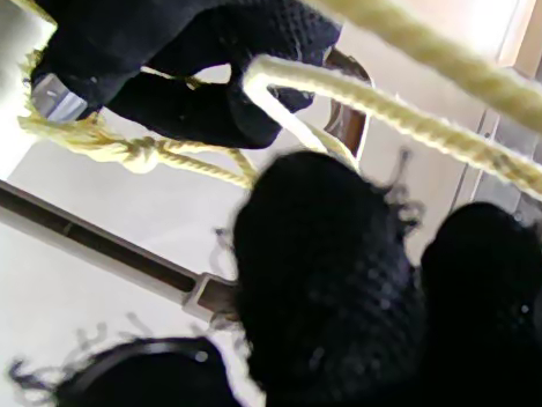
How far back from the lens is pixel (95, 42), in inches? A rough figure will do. I'd say 8 inches.
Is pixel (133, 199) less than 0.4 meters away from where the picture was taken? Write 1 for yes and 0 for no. 0
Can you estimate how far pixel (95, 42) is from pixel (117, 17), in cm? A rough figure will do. Close to 1 centimeter.
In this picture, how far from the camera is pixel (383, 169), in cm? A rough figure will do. It's about 55 centimeters away.
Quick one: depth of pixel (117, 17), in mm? Roughly 194 millimeters.
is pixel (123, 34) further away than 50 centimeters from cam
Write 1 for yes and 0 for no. 0
